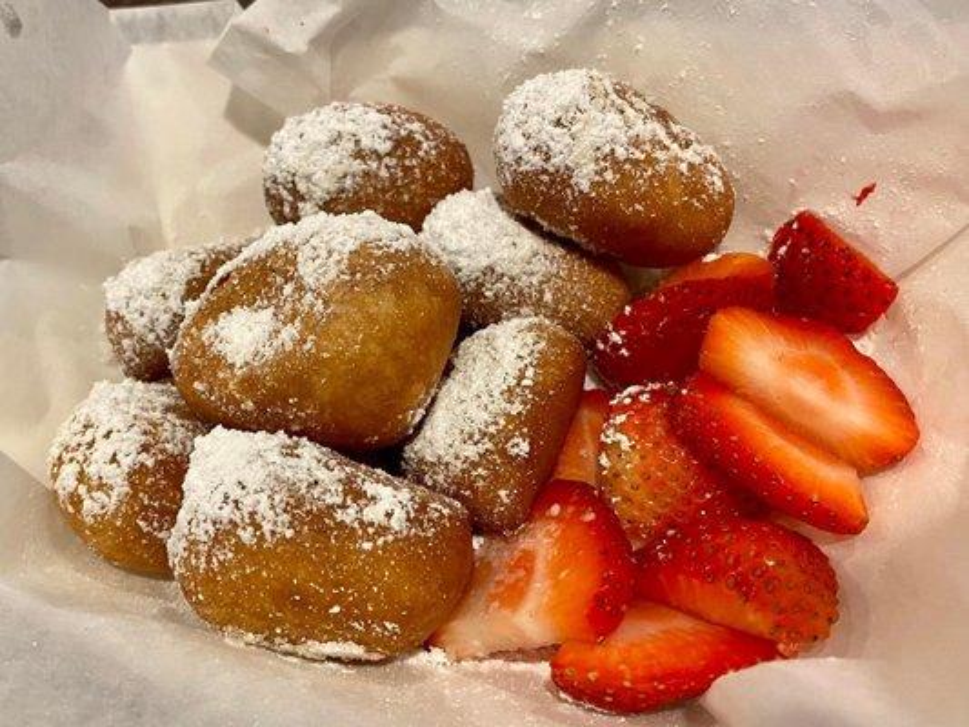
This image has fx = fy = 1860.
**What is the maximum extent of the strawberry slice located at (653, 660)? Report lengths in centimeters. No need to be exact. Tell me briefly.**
Somewhere around 4 centimetres.

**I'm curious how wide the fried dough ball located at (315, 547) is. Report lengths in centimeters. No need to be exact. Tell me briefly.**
Best guess: 3 centimetres.

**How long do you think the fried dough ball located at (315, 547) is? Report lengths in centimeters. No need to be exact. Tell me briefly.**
Roughly 5 centimetres at its longest.

